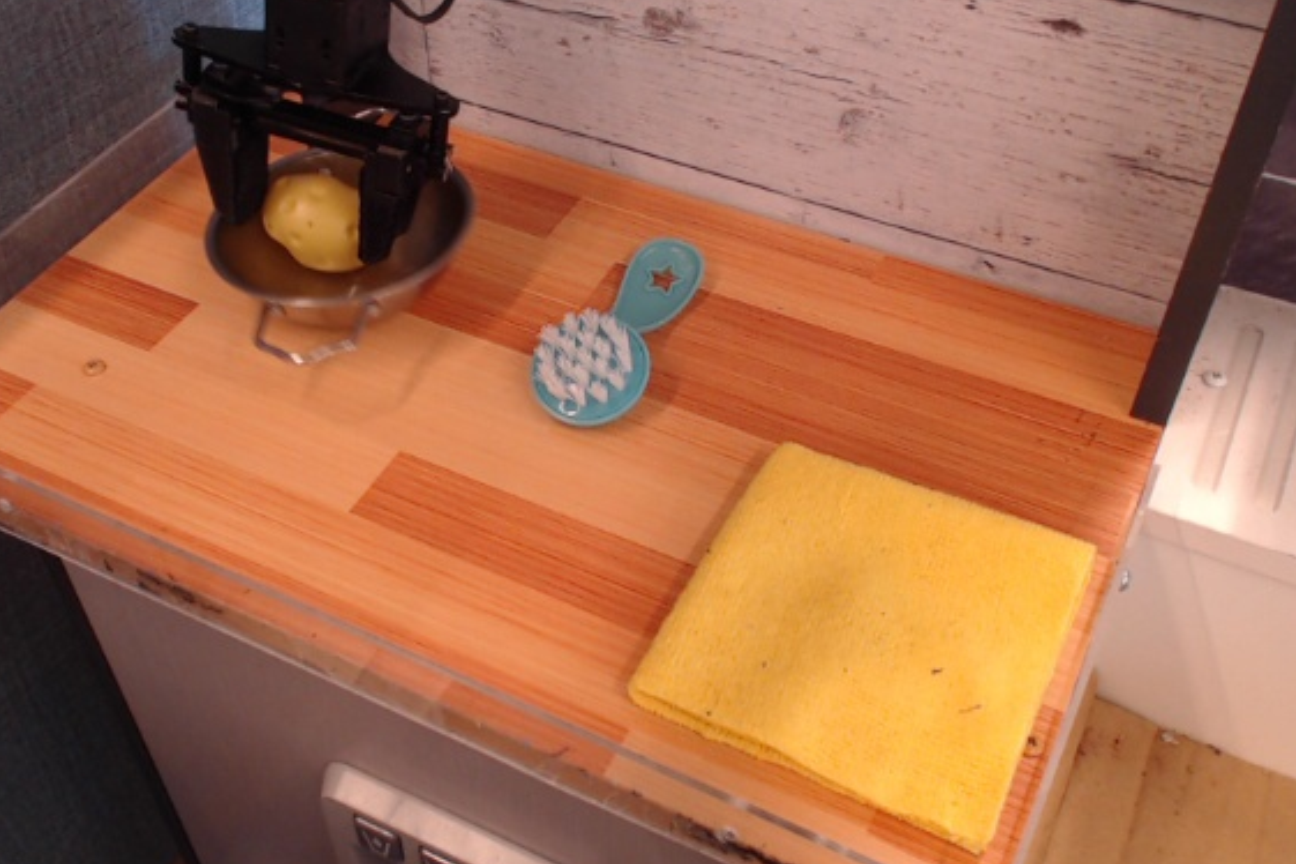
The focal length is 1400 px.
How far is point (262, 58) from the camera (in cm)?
48.1
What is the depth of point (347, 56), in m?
0.470
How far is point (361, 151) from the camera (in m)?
0.492
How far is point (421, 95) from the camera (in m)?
0.479
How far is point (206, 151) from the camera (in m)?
0.497
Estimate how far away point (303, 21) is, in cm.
46.0
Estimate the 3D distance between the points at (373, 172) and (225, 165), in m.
0.057
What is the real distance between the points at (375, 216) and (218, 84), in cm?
7.0
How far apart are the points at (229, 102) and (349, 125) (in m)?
0.043
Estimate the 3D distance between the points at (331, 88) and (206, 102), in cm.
4.7
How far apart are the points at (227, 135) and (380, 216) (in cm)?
6.0
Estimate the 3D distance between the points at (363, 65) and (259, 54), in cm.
3.5
